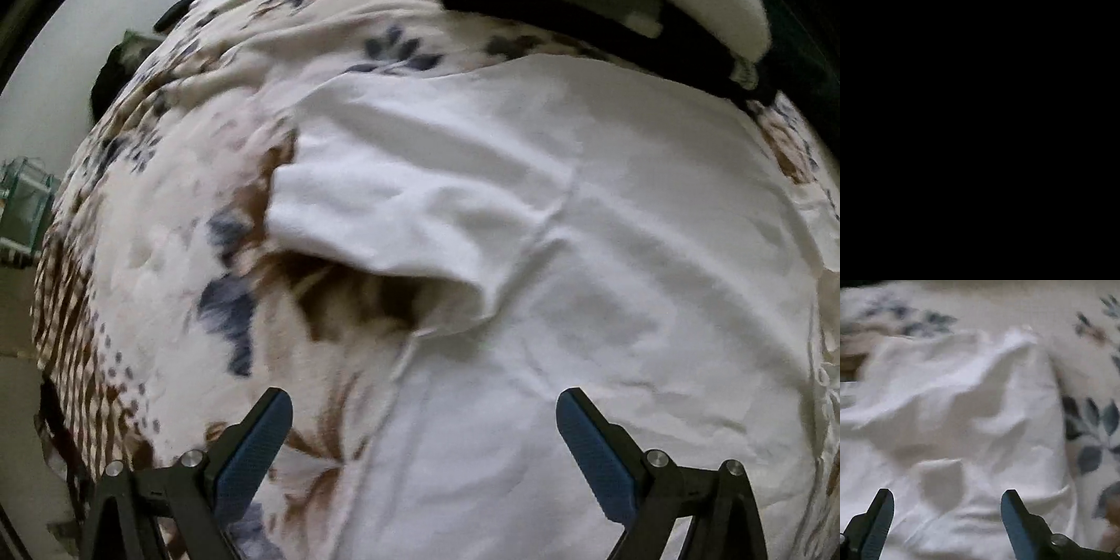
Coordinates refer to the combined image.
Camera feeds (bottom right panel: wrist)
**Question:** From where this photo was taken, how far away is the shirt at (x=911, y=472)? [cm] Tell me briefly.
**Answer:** The camera is separated from the shirt at (x=911, y=472) by 21.8 cm.

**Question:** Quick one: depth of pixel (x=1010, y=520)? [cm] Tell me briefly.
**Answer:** Along the camera's viewing axis, pixel (x=1010, y=520) is 9.8 cm out.

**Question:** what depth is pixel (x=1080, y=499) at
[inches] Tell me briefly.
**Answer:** From the lens, pixel (x=1080, y=499) is about 7.7 in away.

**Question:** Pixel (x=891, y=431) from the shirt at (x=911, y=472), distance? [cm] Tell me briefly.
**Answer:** The distance of pixel (x=891, y=431) from the shirt at (x=911, y=472) is about 5.5 cm.

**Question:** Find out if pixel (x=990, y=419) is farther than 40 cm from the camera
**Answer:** no

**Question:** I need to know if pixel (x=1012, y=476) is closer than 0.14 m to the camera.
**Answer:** no

